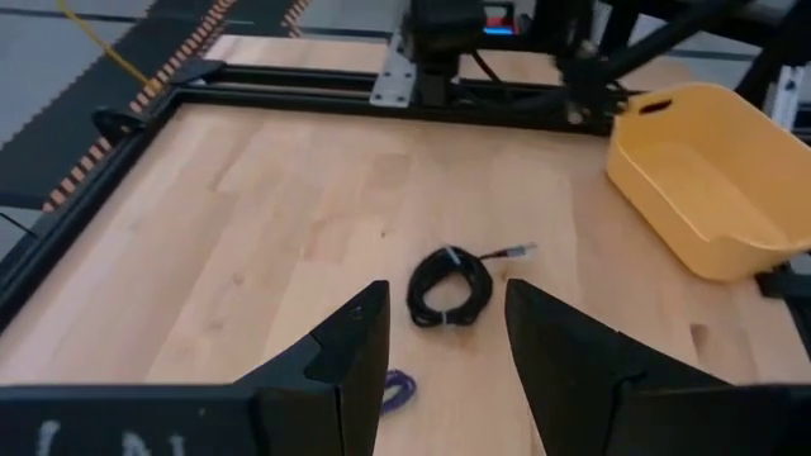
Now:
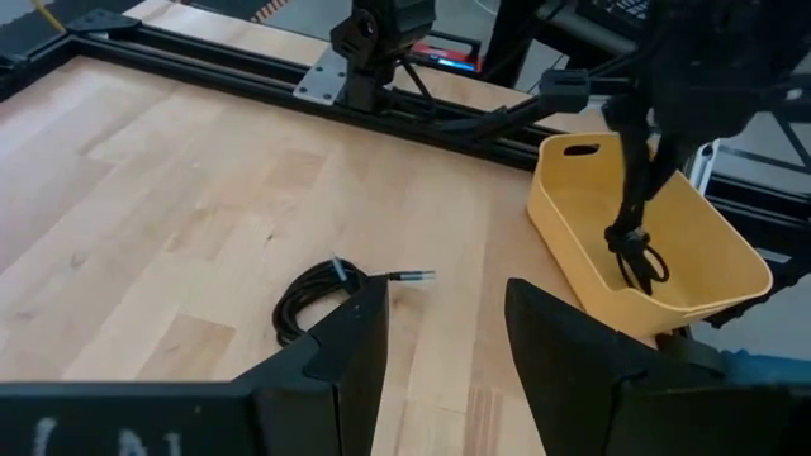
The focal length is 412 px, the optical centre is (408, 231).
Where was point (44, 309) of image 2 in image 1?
[227, 320]
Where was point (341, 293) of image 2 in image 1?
[457, 275]
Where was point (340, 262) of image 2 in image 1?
[451, 248]
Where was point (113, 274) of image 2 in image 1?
[268, 285]
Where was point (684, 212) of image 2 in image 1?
[770, 150]
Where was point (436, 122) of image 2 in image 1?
[505, 104]
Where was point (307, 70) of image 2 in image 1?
[376, 77]
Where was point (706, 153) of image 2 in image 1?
[789, 88]
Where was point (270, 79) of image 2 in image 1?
[346, 91]
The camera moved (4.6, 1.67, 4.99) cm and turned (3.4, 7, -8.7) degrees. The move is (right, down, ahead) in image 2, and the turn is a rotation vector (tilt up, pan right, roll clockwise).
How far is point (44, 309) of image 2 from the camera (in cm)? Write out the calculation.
In image 1: (227, 320)
Lens distortion: small
With the camera's turn undone = (227, 320) rotated by (-3.4, -7, 8.7) degrees = (146, 318)
Parallax in x = 146 - 44 = 102 px
Pixels from centre = 146 - 408 = -262 px
Depth = (focal length * move right - pixels from centre * move ahead) / parallax = (412 * 4.6 - (-262) * 4.99) / 102 = (1895.2 - (-1307.38)) / 102 = 3202.58 / 102 = 31.4 cm
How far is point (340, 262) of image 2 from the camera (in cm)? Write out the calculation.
In image 1: (451, 248)
Lens distortion: small
With the camera's turn undone = (451, 248) rotated by (-3.4, -7, 8.7) degrees = (396, 275)
Parallax in x = 396 - 340 = 56 px
Pixels from centre = 396 - 408 = -12 px
Depth = (focal length * move right - pixels from centre * move ahead) / parallax = (412 * 4.6 - (-12) * 4.99) / 56 = (1895.2 - (-59.88)) / 56 = 1955.08 / 56 = 34.9 cm
